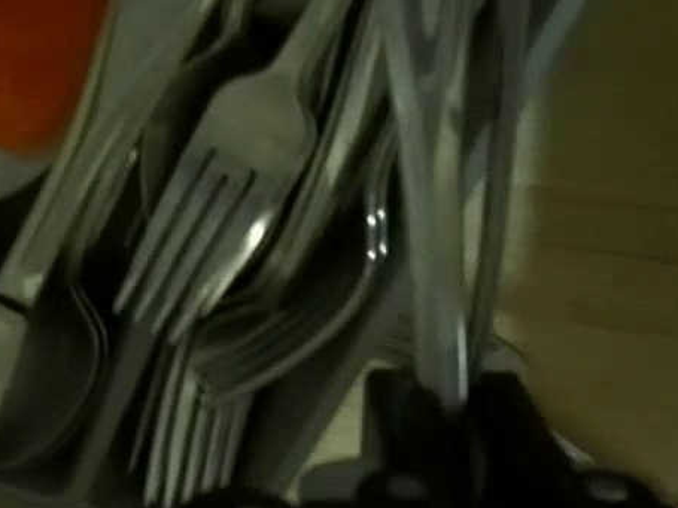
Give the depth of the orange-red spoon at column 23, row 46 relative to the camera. ~0.268 m.
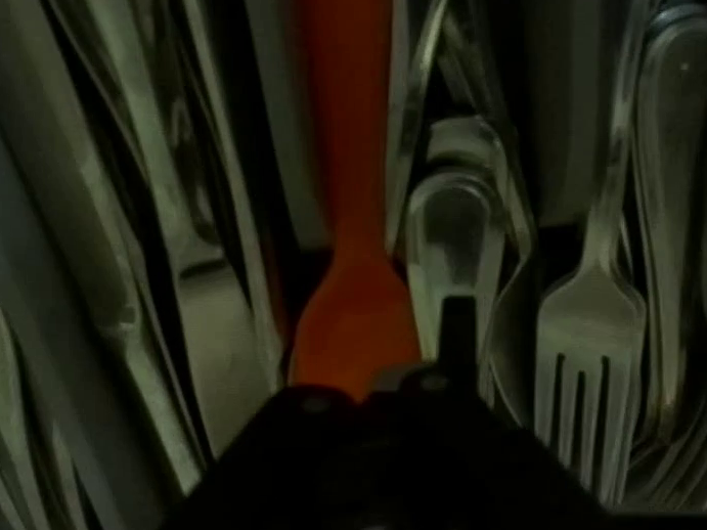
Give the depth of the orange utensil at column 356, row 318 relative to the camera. ~0.190 m.
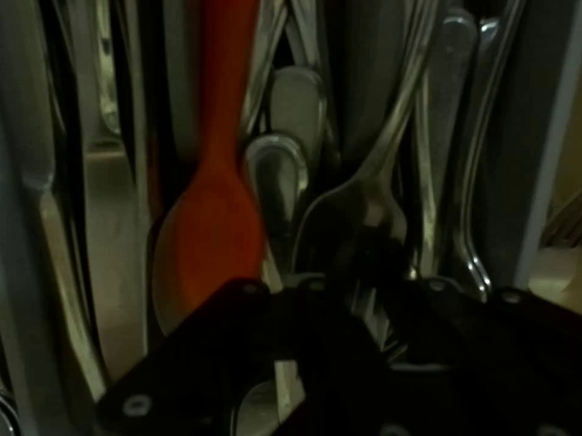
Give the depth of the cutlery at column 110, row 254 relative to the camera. ~0.160 m.
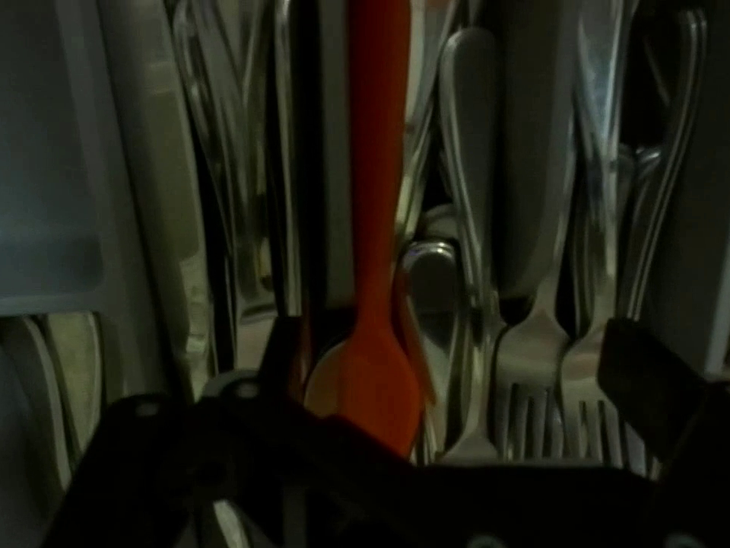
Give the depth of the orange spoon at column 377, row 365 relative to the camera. ~0.186 m.
